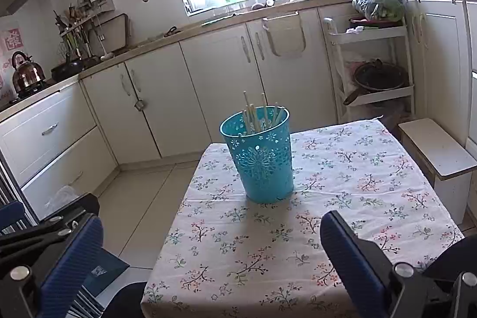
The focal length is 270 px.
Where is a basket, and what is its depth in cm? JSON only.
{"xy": [261, 157], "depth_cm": 46.0}
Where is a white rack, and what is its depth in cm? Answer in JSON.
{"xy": [339, 39], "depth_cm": 94.8}
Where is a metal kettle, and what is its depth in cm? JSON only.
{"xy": [29, 74], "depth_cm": 142.1}
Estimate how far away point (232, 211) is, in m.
0.519
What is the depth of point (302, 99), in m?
1.366
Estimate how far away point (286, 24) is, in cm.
109.2
